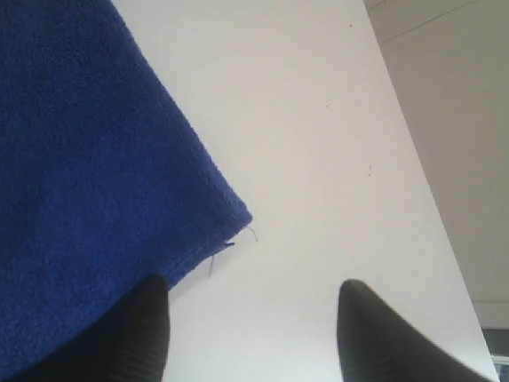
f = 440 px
Is the gripper pointing at the towel at column 99, row 193 tightly enough, meaning within 3.1 cm? no
Along the approach axis only, how far from the fingertips to the towel at column 99, row 193? approximately 5.5 cm
